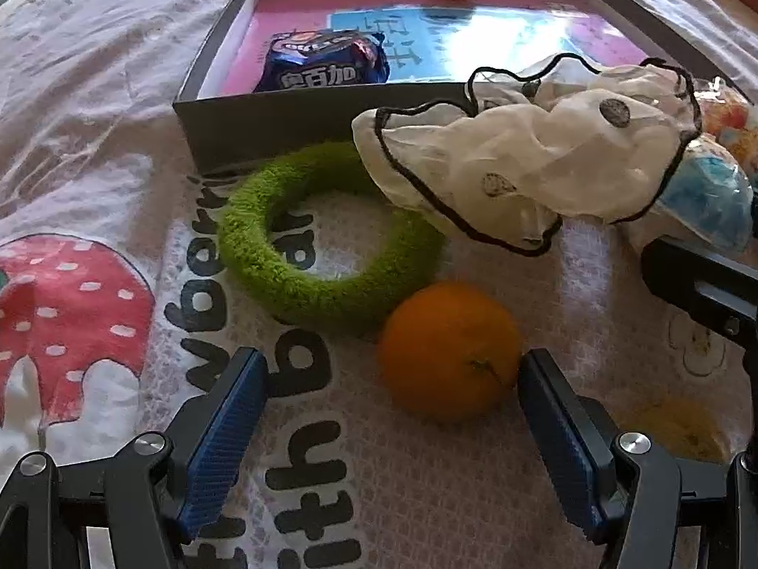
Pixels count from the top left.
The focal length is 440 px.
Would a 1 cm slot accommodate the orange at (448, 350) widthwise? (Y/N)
N
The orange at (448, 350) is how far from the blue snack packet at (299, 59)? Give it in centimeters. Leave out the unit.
14.1
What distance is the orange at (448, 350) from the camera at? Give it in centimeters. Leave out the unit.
10.5
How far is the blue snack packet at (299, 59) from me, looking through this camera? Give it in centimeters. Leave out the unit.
17.8
